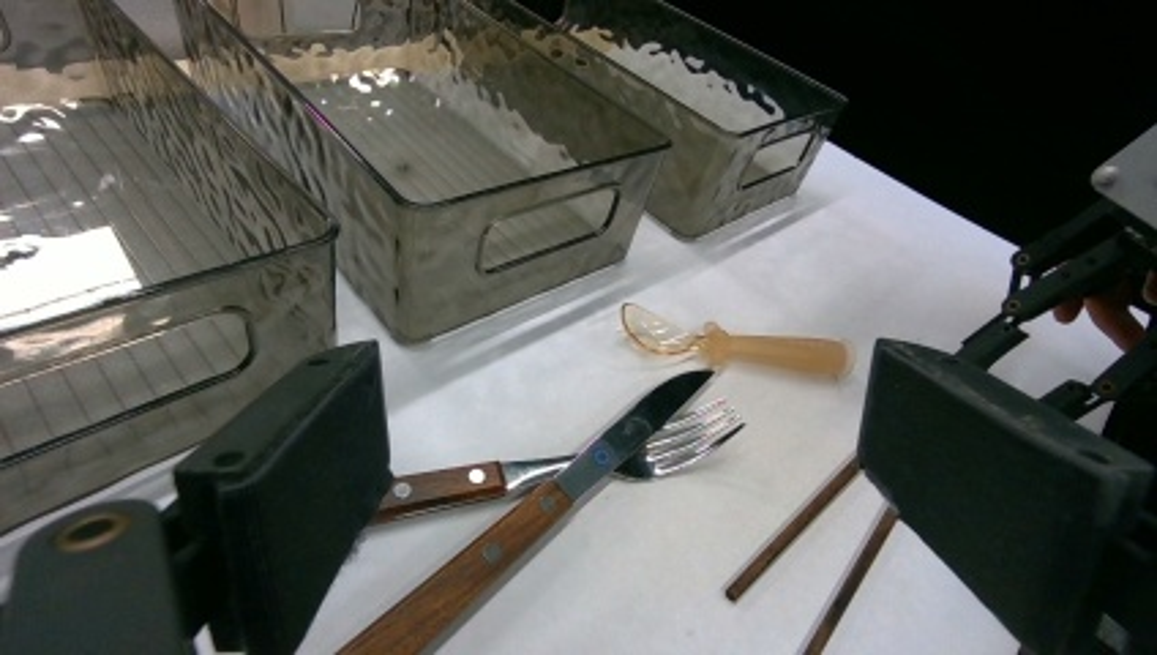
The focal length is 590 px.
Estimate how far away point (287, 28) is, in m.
0.384
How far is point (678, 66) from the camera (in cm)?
50.0
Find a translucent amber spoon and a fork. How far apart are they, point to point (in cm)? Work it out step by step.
Translucent amber spoon: at (800, 353), depth ≈ 30.3 cm
Fork: at (487, 481), depth ≈ 21.6 cm
Difference across the image ≈ 15.4 cm
Depth difference = 30.3 - 21.6 = 8.7 cm
Total distance = √(difference across the image² + depth difference²) = √(15.4² + 8.7²) = 17.7 cm
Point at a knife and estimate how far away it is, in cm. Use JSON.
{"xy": [418, 620], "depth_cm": 17.8}
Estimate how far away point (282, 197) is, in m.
0.215
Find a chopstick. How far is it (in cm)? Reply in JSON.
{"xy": [814, 508], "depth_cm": 25.2}
